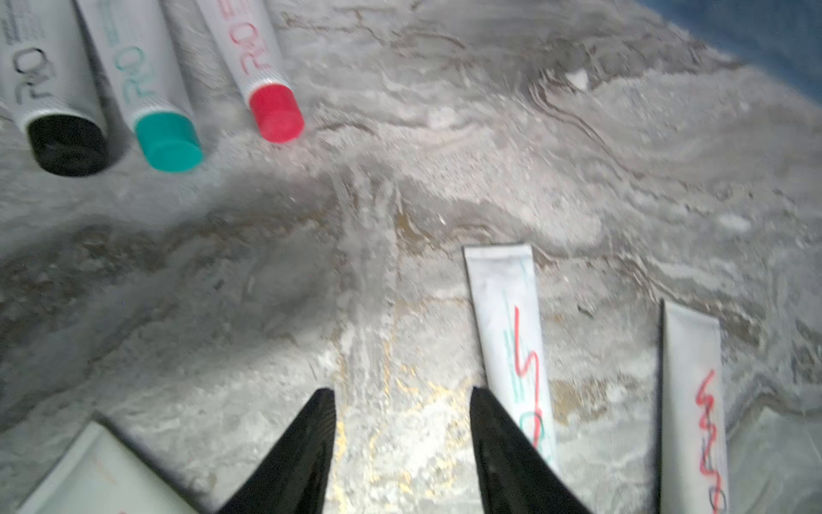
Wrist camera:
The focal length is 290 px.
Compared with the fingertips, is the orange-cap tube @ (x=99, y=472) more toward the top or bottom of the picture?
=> bottom
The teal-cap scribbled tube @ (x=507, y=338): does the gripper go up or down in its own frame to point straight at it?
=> down
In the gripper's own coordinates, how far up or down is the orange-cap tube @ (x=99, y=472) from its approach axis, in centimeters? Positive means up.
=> -8.2
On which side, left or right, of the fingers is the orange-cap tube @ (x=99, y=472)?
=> left
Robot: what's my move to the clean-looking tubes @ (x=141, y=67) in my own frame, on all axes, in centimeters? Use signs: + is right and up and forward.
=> -14.9, +10.0, +12.4
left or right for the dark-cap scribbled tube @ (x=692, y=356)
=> right
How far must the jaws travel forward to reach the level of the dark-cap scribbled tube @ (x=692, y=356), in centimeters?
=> 9.1
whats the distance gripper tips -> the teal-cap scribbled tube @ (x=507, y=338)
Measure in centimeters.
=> 10.7
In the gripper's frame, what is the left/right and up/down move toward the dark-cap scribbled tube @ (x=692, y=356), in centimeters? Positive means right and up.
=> +20.8, -7.2
